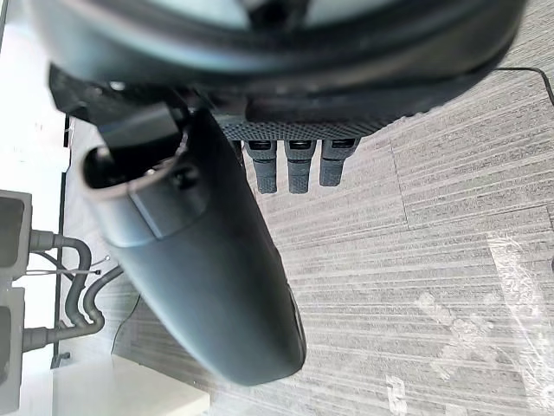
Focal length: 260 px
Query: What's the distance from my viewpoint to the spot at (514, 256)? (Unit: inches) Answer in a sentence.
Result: Seen from the camera, the spot at (514, 256) lies at a depth of 20.2 inches.
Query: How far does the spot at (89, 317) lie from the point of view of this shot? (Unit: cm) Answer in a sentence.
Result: From the lens, the spot at (89, 317) is about 108.7 centimetres away.
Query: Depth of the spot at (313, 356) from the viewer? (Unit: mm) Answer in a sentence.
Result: Looking through the camera, the spot at (313, 356) is about 816 millimetres away.
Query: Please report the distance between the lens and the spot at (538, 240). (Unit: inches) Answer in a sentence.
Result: The spot at (538, 240) sits 19.3 inches from the camera.
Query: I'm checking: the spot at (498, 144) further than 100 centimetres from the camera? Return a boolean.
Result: False
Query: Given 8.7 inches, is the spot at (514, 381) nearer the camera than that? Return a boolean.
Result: False
